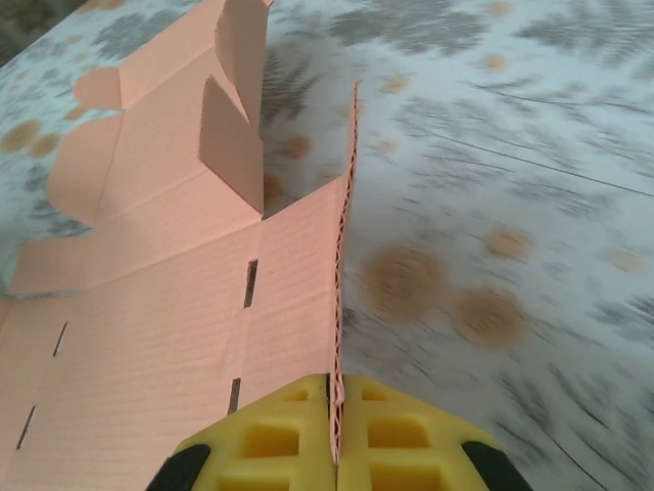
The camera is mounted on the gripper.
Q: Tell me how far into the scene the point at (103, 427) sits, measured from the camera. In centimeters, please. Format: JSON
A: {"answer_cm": 16.6}
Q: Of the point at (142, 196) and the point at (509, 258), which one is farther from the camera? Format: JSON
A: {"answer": "point at (142, 196)"}
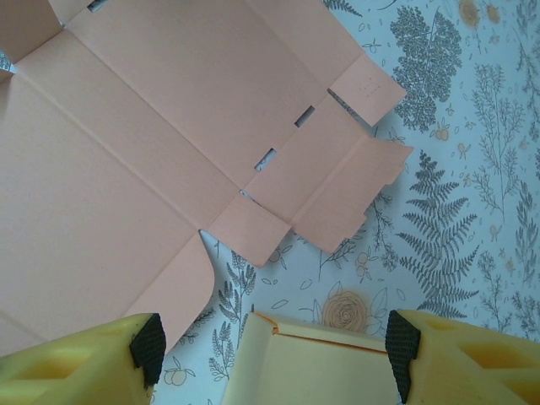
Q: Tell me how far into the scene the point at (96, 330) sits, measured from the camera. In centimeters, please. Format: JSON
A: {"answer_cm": 7.8}
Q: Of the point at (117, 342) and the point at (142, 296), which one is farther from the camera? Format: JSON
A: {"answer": "point at (142, 296)"}
